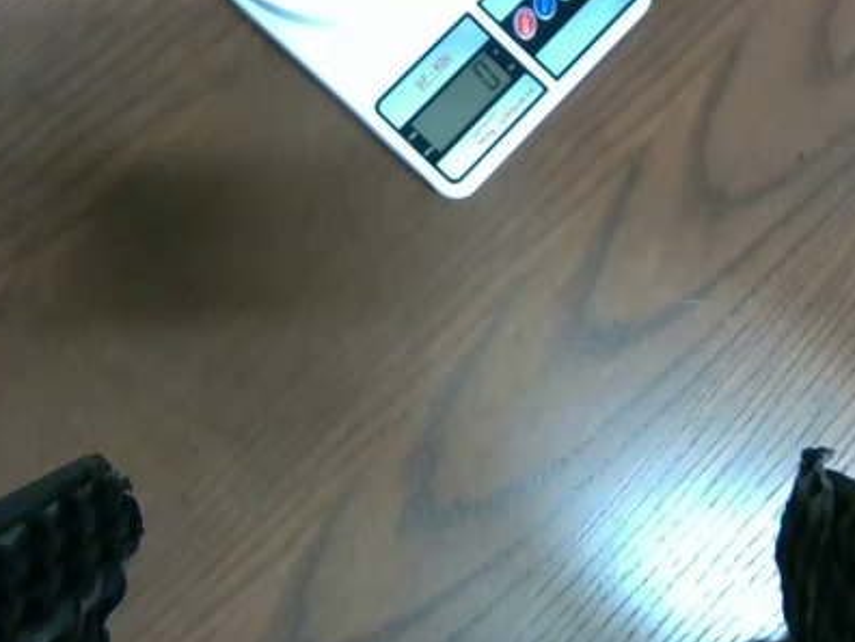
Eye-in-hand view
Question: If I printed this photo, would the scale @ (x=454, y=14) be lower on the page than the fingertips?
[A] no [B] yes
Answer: A

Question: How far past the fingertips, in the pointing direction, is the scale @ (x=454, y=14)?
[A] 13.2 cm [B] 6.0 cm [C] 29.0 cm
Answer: C

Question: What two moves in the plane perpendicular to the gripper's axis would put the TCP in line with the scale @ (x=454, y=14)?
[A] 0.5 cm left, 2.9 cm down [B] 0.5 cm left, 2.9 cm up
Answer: B

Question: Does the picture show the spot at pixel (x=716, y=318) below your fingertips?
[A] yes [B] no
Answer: B

